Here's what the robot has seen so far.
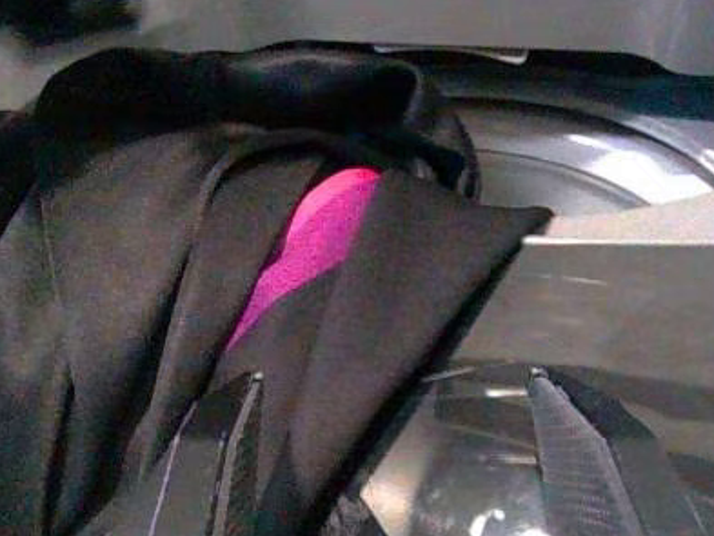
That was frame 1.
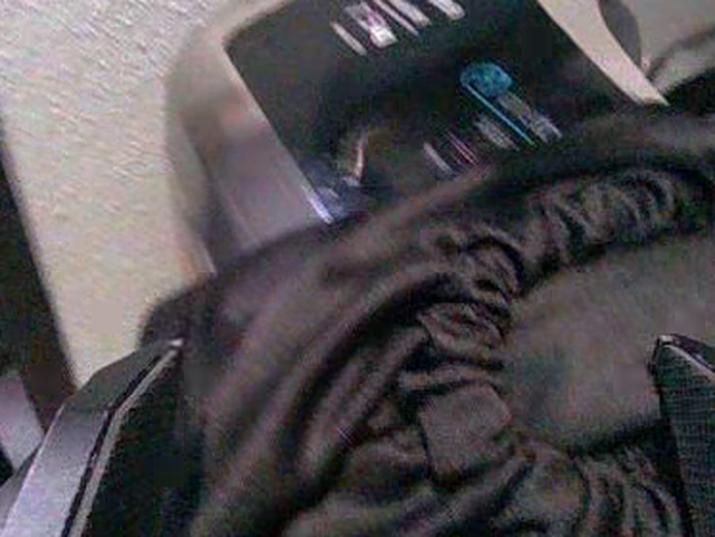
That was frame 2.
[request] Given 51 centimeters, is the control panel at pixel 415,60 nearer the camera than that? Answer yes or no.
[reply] yes
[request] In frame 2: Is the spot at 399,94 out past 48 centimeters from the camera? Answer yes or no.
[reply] no
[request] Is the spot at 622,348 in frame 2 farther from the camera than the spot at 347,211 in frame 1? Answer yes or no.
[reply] no
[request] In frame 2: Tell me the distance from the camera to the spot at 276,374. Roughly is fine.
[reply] ~12 centimeters
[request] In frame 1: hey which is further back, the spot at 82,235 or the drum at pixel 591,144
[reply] the drum at pixel 591,144
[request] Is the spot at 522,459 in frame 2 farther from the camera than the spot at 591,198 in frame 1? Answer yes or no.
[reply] no
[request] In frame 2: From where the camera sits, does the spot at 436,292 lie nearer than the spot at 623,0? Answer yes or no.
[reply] yes
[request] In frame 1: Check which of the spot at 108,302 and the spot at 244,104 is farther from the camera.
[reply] the spot at 244,104
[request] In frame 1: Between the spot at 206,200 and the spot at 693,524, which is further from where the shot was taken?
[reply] the spot at 206,200
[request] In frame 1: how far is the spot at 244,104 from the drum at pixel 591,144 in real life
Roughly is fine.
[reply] ~31 centimeters
